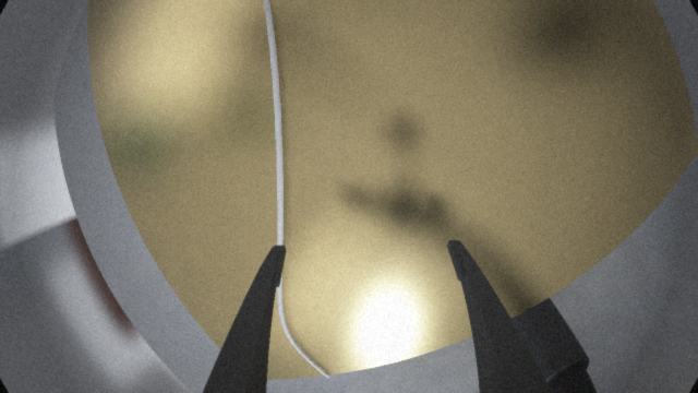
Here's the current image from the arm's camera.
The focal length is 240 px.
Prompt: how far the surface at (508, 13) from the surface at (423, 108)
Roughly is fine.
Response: Approx. 12 centimetres

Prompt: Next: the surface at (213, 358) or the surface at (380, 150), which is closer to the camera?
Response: The surface at (380, 150)

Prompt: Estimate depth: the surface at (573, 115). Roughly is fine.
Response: Approx. 14 centimetres

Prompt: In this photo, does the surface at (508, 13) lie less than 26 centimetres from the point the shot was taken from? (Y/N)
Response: Y

